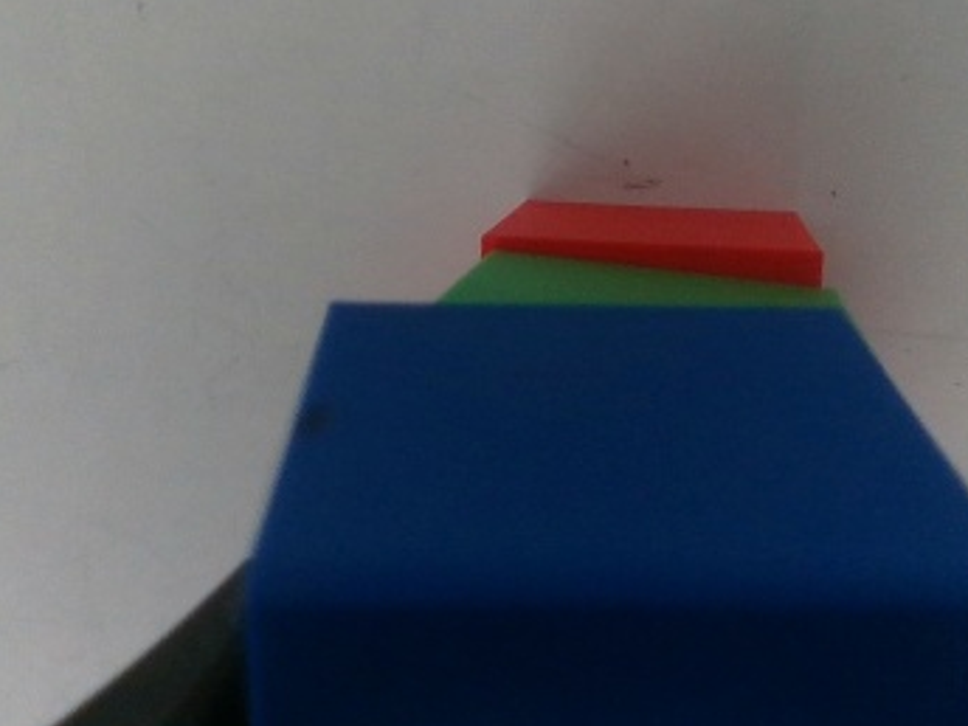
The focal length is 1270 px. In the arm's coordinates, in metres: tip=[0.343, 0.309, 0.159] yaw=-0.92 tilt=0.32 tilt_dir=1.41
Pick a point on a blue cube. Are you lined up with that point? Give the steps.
Blue cube: at (642, 589)
Going straight down, the gripper lands at: (586, 654)
Error right in the picture ~ 0.009 m
Error up in the picture ~ 0.017 m
Picture right, in the arm's axes = (cos(yaw), sin(yaw)) = (cos(-0.92), sin(-0.92)) = (0.606, -0.796)
Picture up, in the arm's axes = (-sin(yaw), cos(yaw)) = (0.796, 0.606)
Move = error right * picture right + error up * picture up = 0.009 * (0.606, -0.796) + 0.017 * (0.796, 0.606) = (0.019, 0.003) m
Target = tip + move = (0.343, 0.309) + (0.019, 0.003) = (0.362, 0.312) m
Length of the move = sqrt(0.019**2 + 0.003**2) = 0.019 m
Lined up (within 0.02 m)? 0.019 < 0.02, so yes
